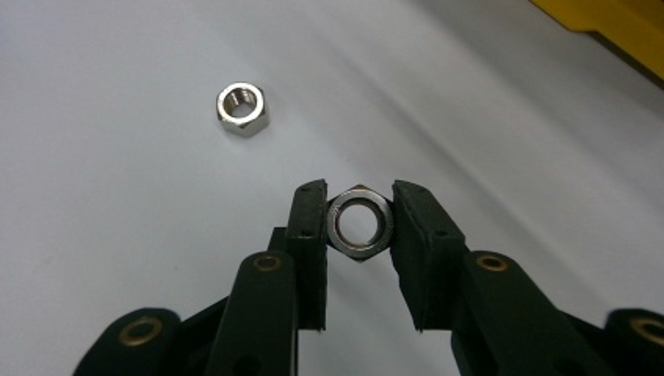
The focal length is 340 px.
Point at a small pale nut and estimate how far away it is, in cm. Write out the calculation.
Pixel: (245, 124)
Endpoints: (243, 83), (243, 135)
Span in the image = 135 - 83 = 52 px
Physical span ≈ 2.3 cm
Distance = focal length * physical span / span in the image = 340 * 2.3 / 52 = 15.0 cm
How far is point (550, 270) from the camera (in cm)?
14.0
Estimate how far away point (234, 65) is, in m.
0.17
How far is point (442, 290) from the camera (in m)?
0.07
